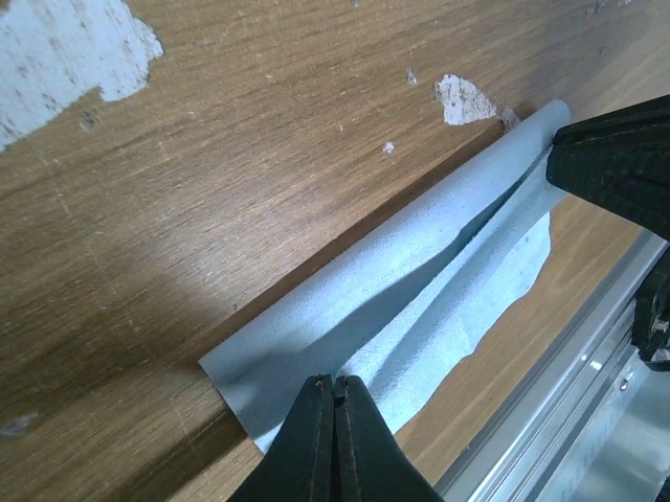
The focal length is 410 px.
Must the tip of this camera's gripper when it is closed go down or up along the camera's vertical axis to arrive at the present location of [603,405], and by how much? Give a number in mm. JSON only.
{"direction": "down", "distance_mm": 72}

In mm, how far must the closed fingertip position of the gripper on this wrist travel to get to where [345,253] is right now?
35

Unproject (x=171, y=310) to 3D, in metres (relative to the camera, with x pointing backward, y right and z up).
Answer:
(-0.076, -0.030, -0.010)

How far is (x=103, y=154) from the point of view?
0.206 feet

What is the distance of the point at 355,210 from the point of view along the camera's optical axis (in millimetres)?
98

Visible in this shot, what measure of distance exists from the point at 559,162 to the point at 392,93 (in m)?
0.065

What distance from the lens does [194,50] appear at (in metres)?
0.067

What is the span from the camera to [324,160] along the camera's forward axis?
89 mm

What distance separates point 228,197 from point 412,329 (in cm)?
6.7

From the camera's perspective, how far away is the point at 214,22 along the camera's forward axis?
68 millimetres

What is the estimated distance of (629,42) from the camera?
174mm

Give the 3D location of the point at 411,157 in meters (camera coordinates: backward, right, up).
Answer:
(-0.106, 0.020, 0.025)

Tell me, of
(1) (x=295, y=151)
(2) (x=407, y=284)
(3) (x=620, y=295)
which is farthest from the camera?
(3) (x=620, y=295)

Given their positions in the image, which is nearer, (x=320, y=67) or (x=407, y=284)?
(x=320, y=67)

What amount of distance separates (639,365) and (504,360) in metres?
0.231

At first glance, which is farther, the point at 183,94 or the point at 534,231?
the point at 534,231

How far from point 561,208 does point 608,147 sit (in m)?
0.063

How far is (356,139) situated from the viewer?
0.093 m

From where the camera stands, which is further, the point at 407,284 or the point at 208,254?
the point at 407,284

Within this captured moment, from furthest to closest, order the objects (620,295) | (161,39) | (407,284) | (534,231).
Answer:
(620,295) → (534,231) → (407,284) → (161,39)

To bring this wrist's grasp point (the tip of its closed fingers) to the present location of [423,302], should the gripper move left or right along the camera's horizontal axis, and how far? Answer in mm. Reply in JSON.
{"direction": "right", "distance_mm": 25}

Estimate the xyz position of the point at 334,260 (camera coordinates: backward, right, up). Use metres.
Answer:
(-0.098, 0.000, -0.001)

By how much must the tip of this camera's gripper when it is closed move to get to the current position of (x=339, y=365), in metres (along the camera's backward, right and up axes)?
(-0.009, 0.001, 0.006)

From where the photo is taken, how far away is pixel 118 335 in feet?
0.232

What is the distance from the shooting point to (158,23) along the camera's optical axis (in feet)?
0.207

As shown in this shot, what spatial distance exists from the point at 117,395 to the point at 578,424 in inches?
11.32

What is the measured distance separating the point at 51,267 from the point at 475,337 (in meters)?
0.130
